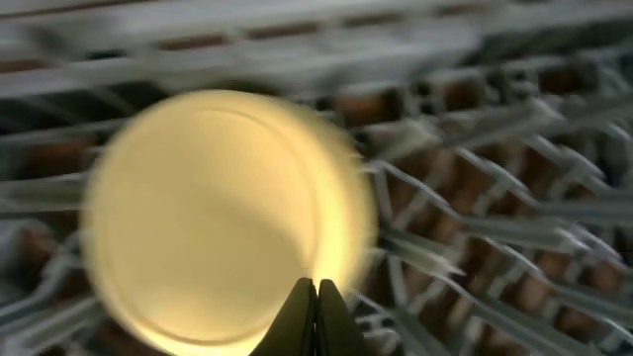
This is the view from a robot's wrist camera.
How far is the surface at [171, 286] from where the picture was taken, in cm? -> 12.4
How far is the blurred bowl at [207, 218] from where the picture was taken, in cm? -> 12.6
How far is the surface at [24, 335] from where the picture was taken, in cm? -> 17.8
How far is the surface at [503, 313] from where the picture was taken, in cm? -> 20.3
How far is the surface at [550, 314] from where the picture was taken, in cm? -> 21.3
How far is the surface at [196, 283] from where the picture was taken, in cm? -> 12.3
